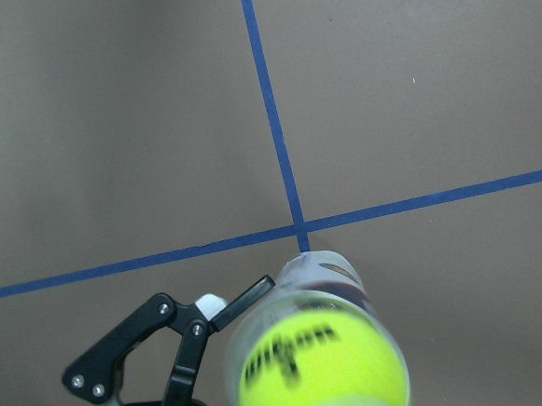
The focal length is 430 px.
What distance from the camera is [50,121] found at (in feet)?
1.47

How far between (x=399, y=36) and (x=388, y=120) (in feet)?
0.26

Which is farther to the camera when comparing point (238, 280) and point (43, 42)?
point (43, 42)

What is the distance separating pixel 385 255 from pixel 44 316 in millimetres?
349

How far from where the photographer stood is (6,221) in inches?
17.91

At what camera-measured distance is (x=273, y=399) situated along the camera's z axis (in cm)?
13.3

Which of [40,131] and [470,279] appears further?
[40,131]

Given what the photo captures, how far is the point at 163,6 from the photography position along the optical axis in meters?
0.43

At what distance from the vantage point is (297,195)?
406mm

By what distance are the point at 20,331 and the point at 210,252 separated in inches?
8.65

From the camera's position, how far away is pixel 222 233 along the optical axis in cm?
41.7

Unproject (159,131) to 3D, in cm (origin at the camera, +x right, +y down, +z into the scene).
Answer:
(-11.0, -7.1, 42.9)

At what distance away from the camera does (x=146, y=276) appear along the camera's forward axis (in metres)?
0.43

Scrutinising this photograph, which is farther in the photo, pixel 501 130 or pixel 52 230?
pixel 52 230

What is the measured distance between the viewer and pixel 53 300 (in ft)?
1.46

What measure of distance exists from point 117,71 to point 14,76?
0.385 feet

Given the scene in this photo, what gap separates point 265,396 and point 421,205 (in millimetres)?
292

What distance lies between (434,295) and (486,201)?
9.6 cm

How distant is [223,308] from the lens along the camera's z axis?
216 mm

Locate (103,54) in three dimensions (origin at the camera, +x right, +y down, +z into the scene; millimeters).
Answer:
(-172, -153, 441)

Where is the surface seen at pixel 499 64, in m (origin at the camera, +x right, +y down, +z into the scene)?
(0.204, -0.124, 0.380)
